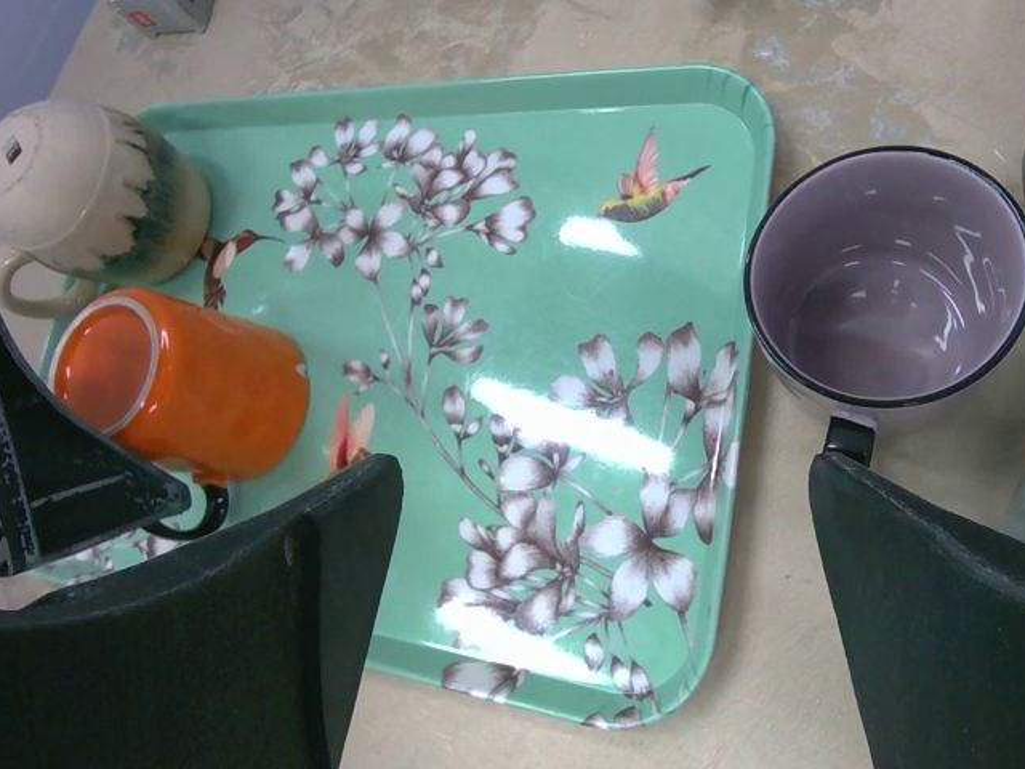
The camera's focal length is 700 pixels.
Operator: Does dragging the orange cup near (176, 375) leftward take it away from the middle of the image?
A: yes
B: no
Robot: A
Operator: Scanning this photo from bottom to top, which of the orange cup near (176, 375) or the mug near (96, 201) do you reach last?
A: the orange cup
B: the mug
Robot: B
